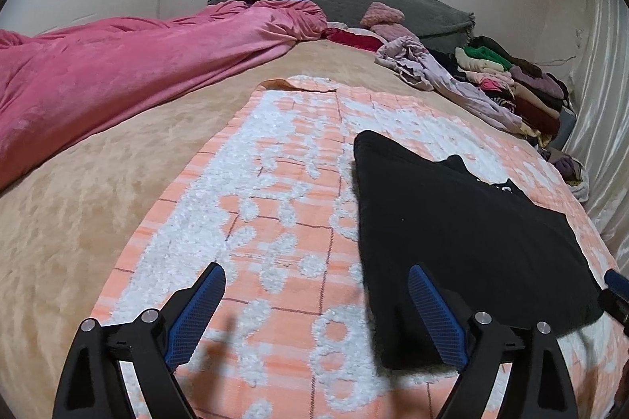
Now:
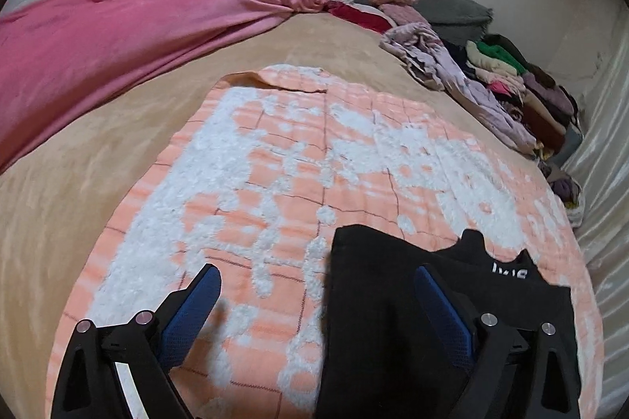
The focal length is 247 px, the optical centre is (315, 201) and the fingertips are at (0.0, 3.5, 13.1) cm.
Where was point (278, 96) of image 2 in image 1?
[302, 94]
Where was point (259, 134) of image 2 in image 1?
[295, 112]
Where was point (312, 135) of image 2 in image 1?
[330, 112]
